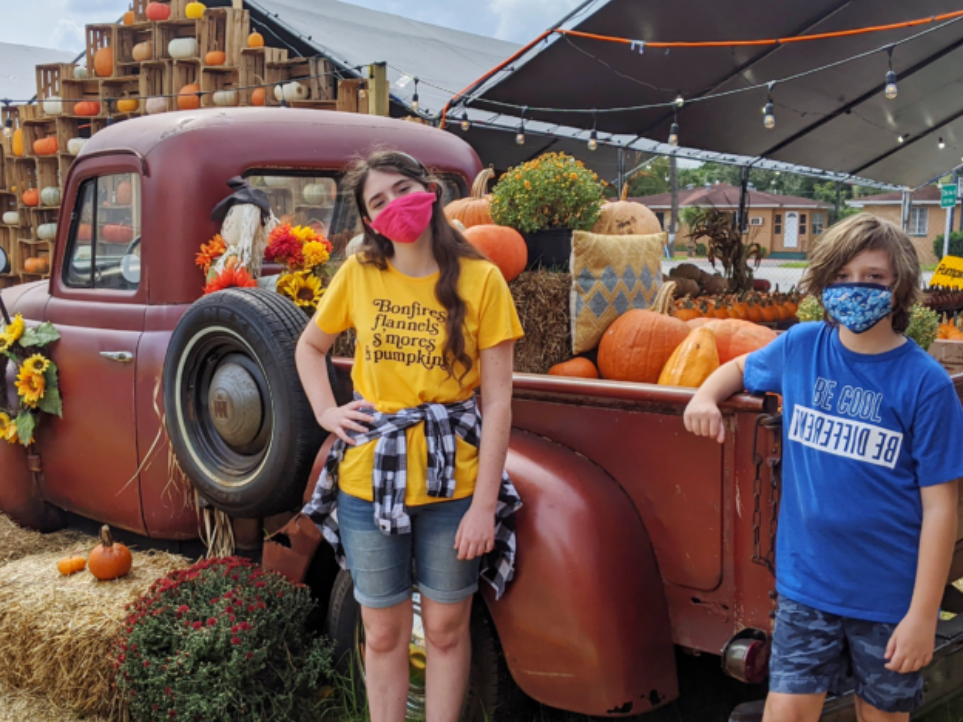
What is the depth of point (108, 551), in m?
3.877
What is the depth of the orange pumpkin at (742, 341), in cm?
331.8
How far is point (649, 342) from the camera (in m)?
3.443
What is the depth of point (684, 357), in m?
3.164
